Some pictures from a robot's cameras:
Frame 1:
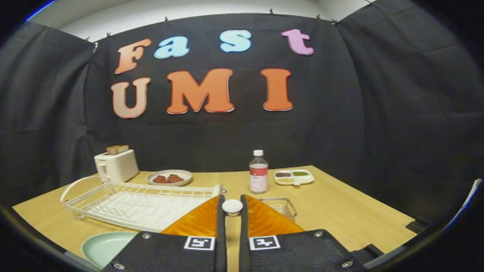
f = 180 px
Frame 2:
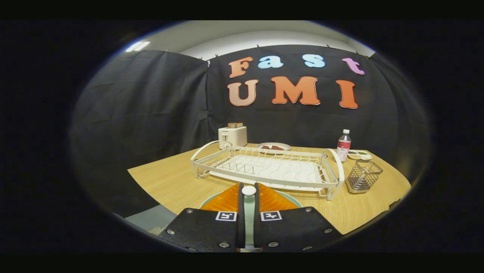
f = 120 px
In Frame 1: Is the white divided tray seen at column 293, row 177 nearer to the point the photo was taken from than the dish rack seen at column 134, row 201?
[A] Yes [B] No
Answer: B
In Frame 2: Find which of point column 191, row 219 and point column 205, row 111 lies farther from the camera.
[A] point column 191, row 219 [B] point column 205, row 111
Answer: B
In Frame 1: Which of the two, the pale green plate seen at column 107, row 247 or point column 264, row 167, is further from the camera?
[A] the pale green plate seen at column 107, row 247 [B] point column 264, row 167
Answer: B
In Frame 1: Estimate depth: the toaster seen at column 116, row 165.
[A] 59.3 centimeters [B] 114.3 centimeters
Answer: A
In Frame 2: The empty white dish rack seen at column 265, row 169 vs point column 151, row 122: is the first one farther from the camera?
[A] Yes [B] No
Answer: B
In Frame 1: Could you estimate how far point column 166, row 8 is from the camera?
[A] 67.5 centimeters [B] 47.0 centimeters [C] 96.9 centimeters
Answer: C
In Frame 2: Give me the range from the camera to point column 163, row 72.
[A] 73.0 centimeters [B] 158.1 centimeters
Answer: A
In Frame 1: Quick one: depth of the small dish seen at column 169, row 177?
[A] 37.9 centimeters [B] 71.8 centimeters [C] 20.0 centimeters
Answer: B
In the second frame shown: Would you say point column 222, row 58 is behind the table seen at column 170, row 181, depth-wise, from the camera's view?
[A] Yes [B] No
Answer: A
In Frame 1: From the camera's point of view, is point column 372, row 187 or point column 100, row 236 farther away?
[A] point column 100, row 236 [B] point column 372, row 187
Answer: B
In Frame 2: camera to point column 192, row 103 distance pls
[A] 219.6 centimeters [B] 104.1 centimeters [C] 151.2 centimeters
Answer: B
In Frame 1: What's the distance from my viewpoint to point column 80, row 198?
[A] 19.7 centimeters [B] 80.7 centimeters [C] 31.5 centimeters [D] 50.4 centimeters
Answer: C
